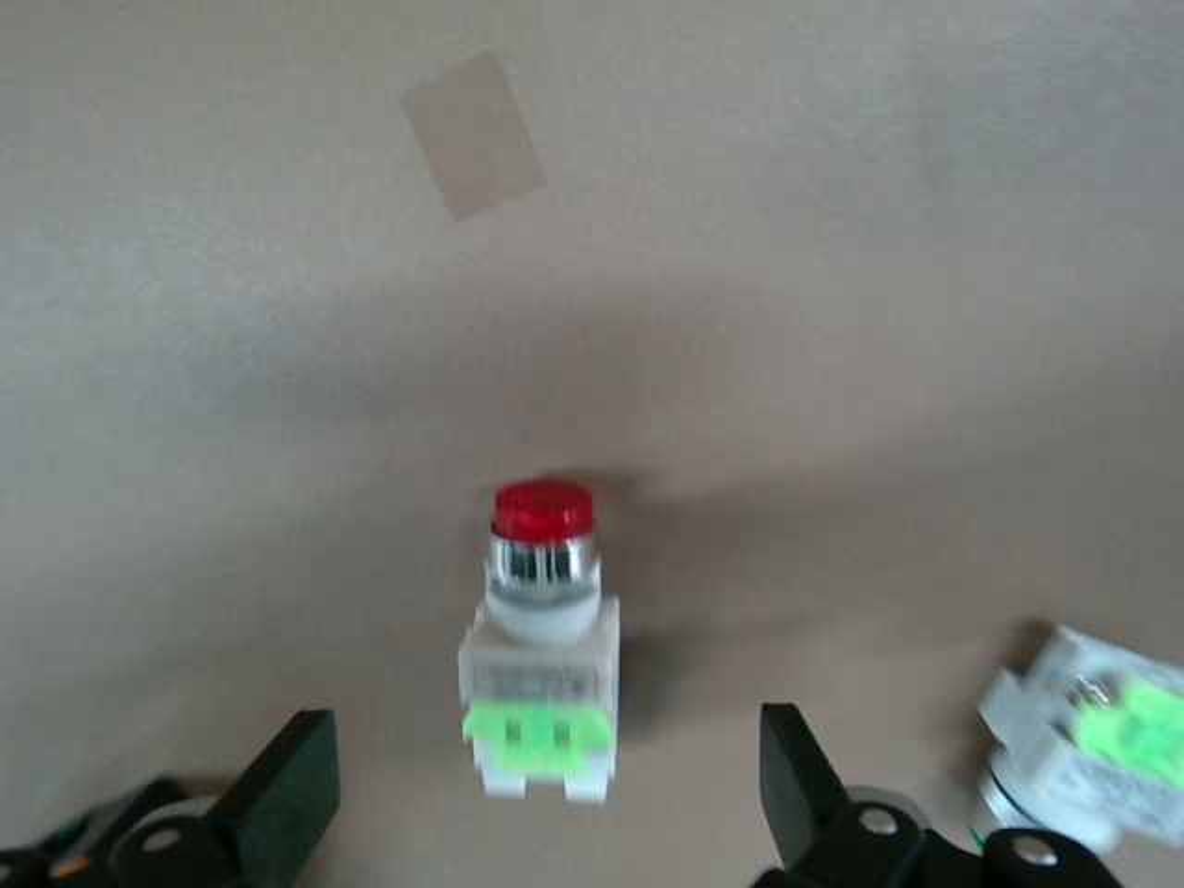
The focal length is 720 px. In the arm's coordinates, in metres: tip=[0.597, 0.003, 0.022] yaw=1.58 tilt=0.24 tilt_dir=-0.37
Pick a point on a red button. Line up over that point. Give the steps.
Red button: pixel (541, 663)
Where the gripper would land: (557, 703)
Error right in the image ≈ -0.004 m
Error up in the image ≈ 0.010 m
Image right, in the arm's axes = (cos(yaw), sin(yaw)) = (cos(1.58), sin(1.58)) = (-0.009, 1.000)
Image up, in the arm's axes = (-sin(yaw), cos(yaw)) = (-1.000, -0.009)
Move = error right × image right + error up × image up = -0.004 × (-0.009, 1.000) + 0.010 × (-1.000, -0.009) = (-0.010, -0.004) m
Target = tip + move = (0.597, 0.003) + (-0.010, -0.004) = (0.587, -0.001) m
Length of the move = √((-0.010)² + (-0.004)²) = 0.011 m
Lined up before the move (within 0.02 m)? 0.011 < 0.02, so yes
